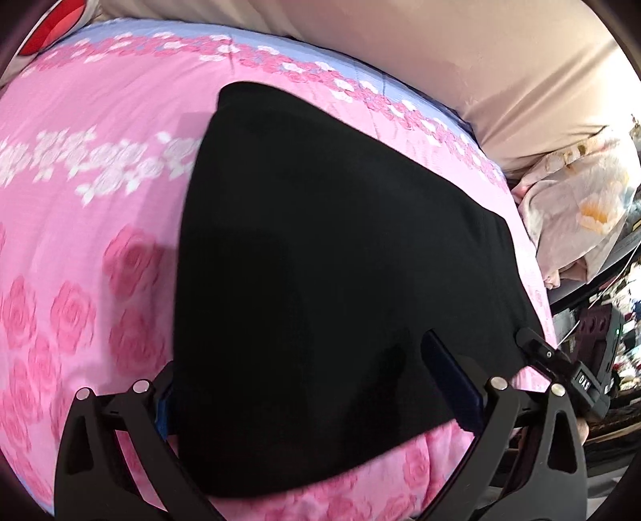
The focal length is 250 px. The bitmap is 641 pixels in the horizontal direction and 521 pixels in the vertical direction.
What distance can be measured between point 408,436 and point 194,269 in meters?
0.139

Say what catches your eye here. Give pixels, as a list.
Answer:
- pink rose bedsheet (80, 241)

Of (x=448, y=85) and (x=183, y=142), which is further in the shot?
(x=448, y=85)

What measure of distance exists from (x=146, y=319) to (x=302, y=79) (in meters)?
0.348

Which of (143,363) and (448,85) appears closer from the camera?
(143,363)

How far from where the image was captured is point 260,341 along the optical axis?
95 millimetres

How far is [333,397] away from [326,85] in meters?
0.386

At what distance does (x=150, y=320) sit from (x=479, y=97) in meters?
0.700

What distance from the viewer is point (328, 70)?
342 mm

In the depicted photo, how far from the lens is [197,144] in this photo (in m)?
0.158

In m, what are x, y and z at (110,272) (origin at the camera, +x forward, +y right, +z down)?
(0.098, -0.113, 0.006)

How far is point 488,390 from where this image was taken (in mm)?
60

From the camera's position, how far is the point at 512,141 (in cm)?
47.8

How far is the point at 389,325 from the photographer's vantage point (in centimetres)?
12.8

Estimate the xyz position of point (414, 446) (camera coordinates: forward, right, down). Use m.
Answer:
(0.125, 0.066, 0.127)

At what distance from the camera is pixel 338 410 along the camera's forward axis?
3.90 inches

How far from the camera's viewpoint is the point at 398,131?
32.9cm

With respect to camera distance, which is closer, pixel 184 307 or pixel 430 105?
pixel 184 307
